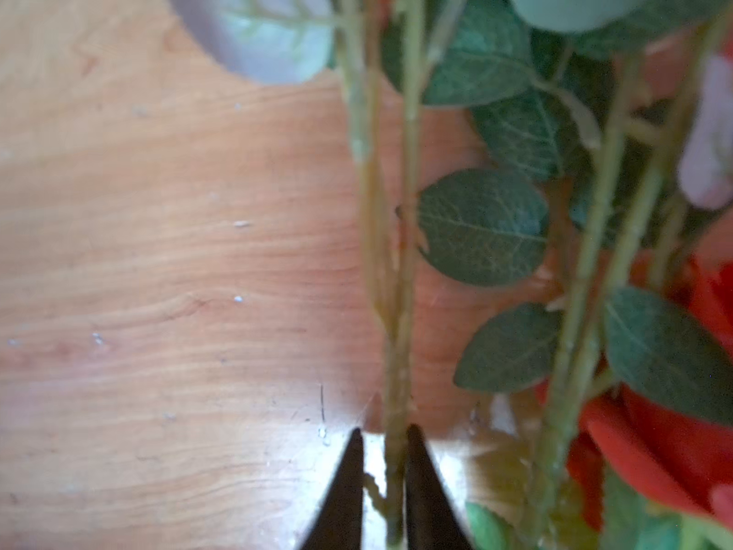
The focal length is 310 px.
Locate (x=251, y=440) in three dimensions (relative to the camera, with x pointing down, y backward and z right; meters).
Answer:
(0.055, -0.114, -0.040)

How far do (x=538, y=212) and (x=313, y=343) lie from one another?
0.078 m

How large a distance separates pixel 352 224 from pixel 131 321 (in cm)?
8.8

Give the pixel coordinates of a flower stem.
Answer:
(399, 310)

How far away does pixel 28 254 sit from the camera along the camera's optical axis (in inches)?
4.77

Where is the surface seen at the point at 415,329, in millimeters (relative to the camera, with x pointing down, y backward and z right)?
(16, -97, 16)

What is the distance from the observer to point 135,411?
0.398 feet

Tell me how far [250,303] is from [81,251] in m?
0.066

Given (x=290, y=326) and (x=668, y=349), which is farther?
(x=290, y=326)

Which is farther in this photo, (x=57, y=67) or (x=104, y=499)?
(x=104, y=499)

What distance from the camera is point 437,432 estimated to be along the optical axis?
3.94 inches

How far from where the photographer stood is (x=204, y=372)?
11.4 centimetres

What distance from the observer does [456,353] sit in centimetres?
9.6

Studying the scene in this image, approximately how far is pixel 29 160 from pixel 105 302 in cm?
5.4

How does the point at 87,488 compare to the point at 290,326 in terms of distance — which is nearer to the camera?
the point at 290,326

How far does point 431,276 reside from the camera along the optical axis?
9.5 cm

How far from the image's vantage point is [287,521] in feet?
0.379

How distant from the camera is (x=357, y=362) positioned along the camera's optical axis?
0.338ft
